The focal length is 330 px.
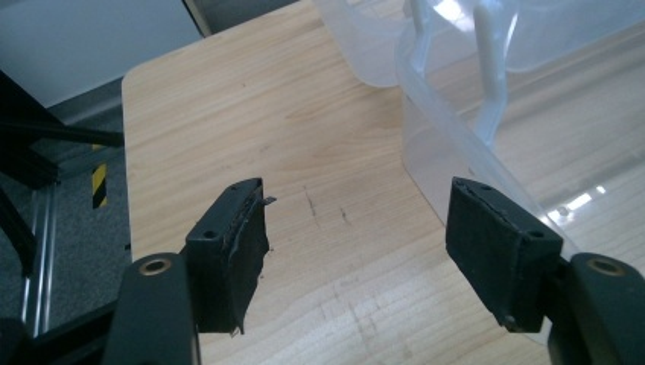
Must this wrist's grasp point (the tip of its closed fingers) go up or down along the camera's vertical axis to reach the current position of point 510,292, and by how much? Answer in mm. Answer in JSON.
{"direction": "down", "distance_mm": 17}

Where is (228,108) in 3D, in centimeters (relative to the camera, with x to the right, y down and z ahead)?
(-9.6, -7.4, 33.6)

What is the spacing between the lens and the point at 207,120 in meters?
0.332

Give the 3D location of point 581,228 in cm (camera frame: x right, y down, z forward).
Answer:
(17.2, 3.1, 21.7)

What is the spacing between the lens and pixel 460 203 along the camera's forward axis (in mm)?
92

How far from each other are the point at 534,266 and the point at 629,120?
27.1 centimetres

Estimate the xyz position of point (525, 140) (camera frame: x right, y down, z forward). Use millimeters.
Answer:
(160, -32, 259)

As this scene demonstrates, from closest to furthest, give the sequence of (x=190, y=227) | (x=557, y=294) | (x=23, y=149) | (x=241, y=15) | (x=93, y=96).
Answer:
(x=557, y=294)
(x=190, y=227)
(x=23, y=149)
(x=93, y=96)
(x=241, y=15)

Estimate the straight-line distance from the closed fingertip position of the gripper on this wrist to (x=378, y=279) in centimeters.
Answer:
12.8

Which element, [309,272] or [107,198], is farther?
[107,198]

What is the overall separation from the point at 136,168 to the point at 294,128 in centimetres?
15.8

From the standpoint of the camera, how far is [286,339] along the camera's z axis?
214 mm

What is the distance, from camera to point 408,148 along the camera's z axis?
0.252 m

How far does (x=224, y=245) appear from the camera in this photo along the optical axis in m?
0.071

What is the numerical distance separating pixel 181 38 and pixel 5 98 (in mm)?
590

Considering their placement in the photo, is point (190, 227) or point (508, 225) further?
point (190, 227)

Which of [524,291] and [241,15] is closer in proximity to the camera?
[524,291]

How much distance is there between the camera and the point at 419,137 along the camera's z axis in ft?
0.737

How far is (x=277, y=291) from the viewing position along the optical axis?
0.760ft

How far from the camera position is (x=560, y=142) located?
0.830 feet

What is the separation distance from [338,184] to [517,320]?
19.8 centimetres

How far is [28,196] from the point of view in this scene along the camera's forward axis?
1154mm

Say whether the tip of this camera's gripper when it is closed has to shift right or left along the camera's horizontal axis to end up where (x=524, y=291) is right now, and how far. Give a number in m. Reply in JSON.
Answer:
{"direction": "right", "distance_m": 0.035}

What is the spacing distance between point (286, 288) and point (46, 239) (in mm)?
1194

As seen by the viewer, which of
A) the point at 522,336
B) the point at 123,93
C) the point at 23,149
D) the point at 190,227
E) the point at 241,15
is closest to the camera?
the point at 522,336

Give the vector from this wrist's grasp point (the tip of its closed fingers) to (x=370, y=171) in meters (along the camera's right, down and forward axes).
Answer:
(0.029, -0.016, 0.156)

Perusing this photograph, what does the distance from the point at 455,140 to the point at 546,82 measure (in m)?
0.193
